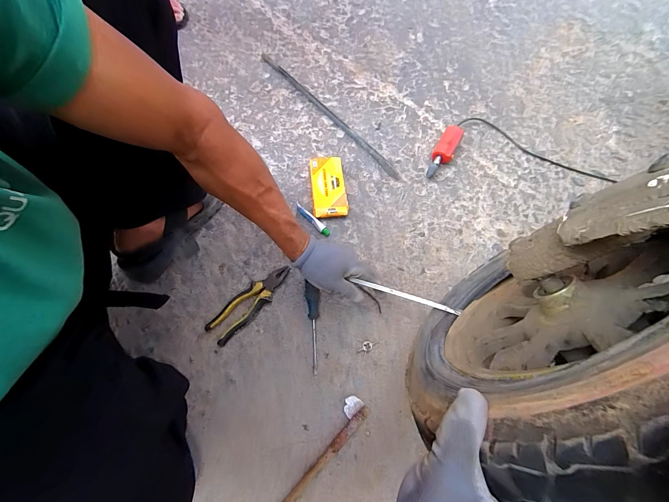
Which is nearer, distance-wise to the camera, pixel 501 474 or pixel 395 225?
pixel 501 474

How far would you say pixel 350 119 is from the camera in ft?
2.440

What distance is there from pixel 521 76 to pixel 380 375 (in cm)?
90.1

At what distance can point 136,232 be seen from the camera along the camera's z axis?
0.526 meters

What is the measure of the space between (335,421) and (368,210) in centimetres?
42.4

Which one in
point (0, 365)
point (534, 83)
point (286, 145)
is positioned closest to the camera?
point (0, 365)

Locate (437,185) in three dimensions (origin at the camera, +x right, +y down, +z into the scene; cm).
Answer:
(24.5, -15.7, 67.0)

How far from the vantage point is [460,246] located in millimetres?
614

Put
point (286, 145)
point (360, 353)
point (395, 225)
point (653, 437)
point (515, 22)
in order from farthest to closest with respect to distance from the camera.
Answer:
point (515, 22), point (286, 145), point (395, 225), point (360, 353), point (653, 437)

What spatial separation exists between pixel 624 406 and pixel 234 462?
0.537 meters

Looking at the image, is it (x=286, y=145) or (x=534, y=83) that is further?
(x=534, y=83)

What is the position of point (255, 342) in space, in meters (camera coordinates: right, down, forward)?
(-0.152, 0.176, 0.543)

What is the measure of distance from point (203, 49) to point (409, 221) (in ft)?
2.624

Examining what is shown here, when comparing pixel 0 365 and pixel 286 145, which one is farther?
pixel 286 145

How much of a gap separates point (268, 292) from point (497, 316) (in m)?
0.393

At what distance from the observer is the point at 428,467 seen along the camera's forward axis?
191 millimetres

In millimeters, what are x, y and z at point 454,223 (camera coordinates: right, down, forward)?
(271, -63, 635)

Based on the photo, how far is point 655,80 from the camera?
0.820m

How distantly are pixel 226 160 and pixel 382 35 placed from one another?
811 mm

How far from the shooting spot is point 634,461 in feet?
0.439

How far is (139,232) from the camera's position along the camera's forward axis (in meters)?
0.526

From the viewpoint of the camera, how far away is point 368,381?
1.691 feet

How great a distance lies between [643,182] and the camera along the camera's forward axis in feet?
0.661
